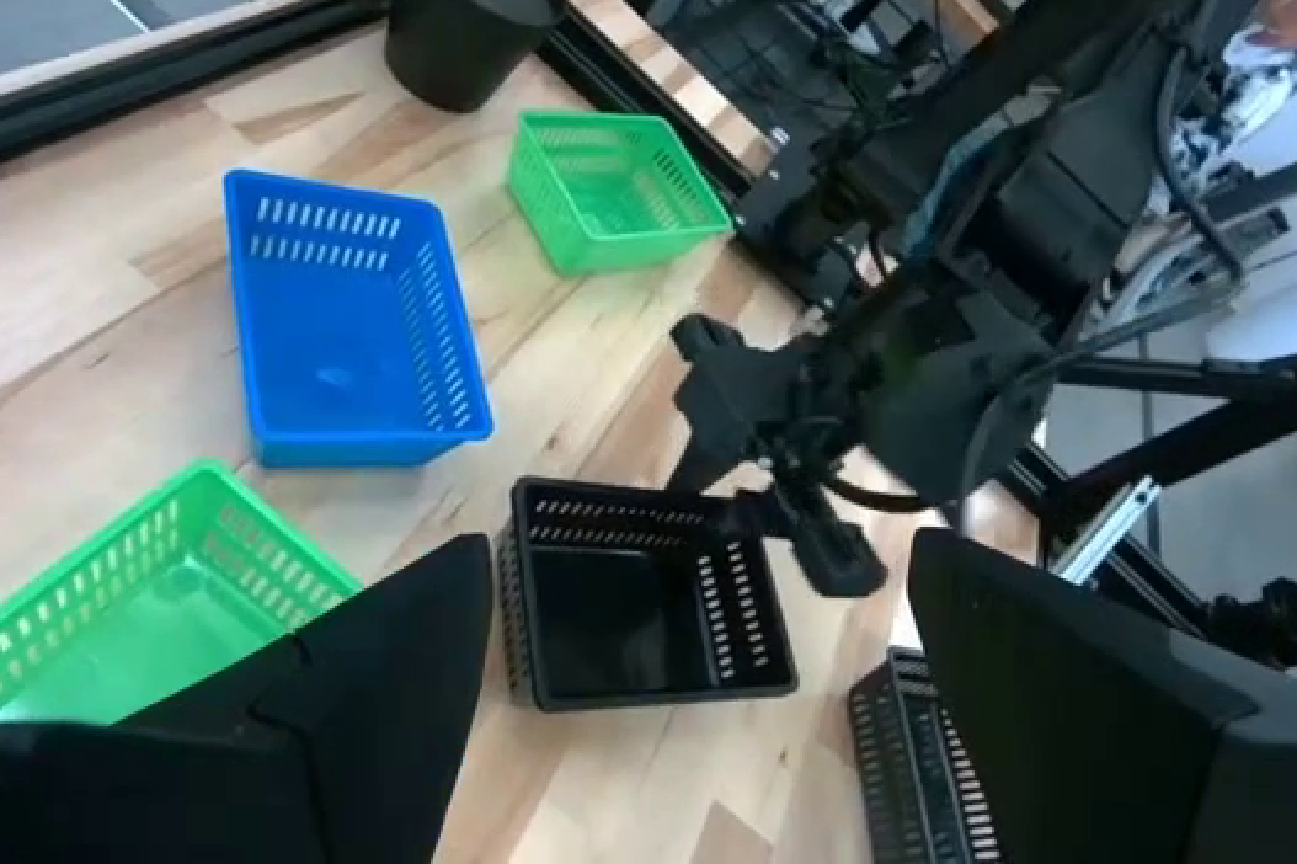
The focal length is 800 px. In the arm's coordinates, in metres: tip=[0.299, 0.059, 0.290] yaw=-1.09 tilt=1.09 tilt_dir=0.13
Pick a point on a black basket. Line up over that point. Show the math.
Black basket: at (638, 601)
Going straight down, the gripper lands at: (243, 857)
Error right in the image ≈ 0.182 m
Error up in the image ≈ 0.151 m
Image right, in the arm's axes = (cos(yaw), sin(yaw)) = (cos(-1.09), sin(-1.09)) = (0.462, -0.887)
Image up, in the arm's axes = (-sin(yaw), cos(yaw)) = (0.887, 0.462)
Move = error right * image right + error up * image up = 0.182 * (0.462, -0.887) + 0.151 * (0.887, 0.462) = (0.218, -0.092) m
Target = tip + move = (0.299, 0.059) + (0.218, -0.092) = (0.517, -0.033) m
Distance to move = sqrt(0.218^2 + (-0.092)^2) = 0.237 m
Lined up to begin with (within 0.02 m)? 0.237 >= 0.02, so no
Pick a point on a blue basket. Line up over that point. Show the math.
Blue basket: at (360, 358)
Going straight down, the gripper lands at: (243, 857)
Error right in the image ≈ -0.007 m, ignoring height (the point only appears right of the landing spot because of the viewpoint)
Error up in the image ≈ 0.252 m
Image right, in the arm's axes = (cos(yaw), sin(yaw)) = (cos(-1.09), sin(-1.09)) = (0.462, -0.887)
Image up, in the arm's axes = (-sin(yaw), cos(yaw)) = (0.887, 0.462)
Move = error right * image right + error up * image up = -0.007 * (0.462, -0.887) + 0.252 * (0.887, 0.462) = (0.220, 0.123) m
Target = tip + move = (0.299, 0.059) + (0.220, 0.123) = (0.519, 0.182) m
Distance to move = sqrt(0.220^2 + 0.123^2) = 0.252 m
Lined up to begin with (within 0.02 m)? 0.252 >= 0.02, so no
